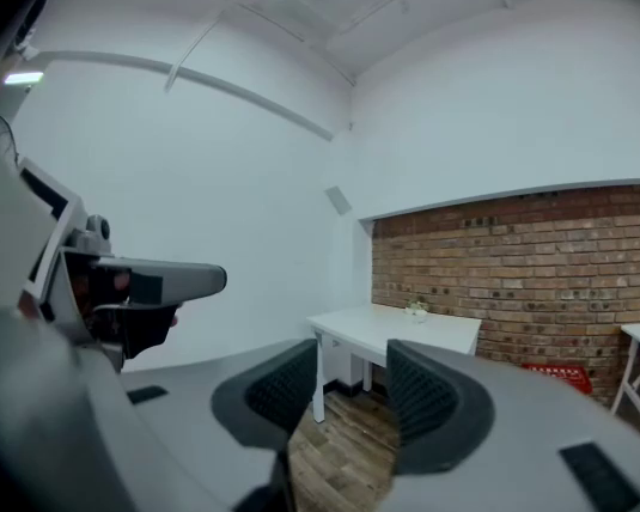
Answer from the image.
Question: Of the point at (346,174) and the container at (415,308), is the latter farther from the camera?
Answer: No

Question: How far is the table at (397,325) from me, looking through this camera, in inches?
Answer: Its depth is about 32.7 inches.

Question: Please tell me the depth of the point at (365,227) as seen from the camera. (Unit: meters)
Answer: Roughly 1.397 meters from the viewpoint.

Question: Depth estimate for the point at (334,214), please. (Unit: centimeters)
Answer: 141.4 centimeters from the camera.

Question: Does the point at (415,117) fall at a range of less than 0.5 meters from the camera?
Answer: No

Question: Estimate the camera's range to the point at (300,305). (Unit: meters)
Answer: 1.216 meters from the camera.

